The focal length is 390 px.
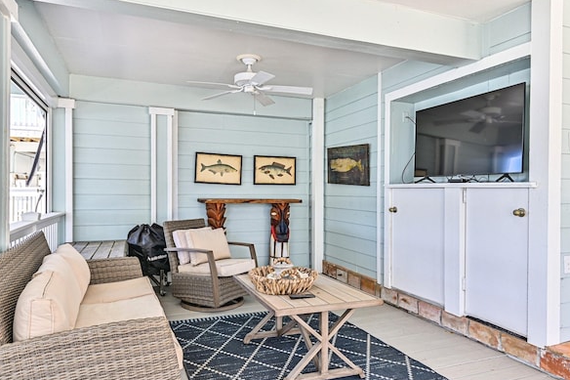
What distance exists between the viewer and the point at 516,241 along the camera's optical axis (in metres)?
2.86

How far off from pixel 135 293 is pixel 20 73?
1.98 meters

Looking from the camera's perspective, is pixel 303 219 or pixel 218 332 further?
pixel 303 219

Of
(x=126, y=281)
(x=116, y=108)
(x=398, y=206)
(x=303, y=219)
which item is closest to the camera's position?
(x=126, y=281)

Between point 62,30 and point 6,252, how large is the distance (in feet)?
6.72

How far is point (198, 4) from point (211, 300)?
267 centimetres

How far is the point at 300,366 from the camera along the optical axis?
99.1 inches

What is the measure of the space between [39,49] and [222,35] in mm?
1392

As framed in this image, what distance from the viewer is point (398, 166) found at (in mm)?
4245

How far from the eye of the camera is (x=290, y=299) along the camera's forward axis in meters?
2.58

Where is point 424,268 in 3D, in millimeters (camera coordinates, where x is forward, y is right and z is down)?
(3686, 1296, 728)

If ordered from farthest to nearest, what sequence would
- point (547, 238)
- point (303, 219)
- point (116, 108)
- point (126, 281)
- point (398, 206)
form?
point (303, 219)
point (116, 108)
point (398, 206)
point (126, 281)
point (547, 238)

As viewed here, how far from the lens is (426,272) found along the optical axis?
12.0 ft

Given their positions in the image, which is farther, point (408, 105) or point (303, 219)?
point (303, 219)

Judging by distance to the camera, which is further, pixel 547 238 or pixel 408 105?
pixel 408 105

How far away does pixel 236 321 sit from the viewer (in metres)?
3.63

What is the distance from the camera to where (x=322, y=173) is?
5.58m

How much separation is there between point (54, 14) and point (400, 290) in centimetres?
387

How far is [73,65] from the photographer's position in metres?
4.17

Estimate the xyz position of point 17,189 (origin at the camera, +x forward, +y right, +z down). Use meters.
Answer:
(3.56, -2.42, -0.01)

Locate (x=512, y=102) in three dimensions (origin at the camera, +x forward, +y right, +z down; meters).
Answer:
(2.97, 1.71, -0.66)

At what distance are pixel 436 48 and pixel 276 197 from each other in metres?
3.09

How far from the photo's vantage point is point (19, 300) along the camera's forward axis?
1725mm
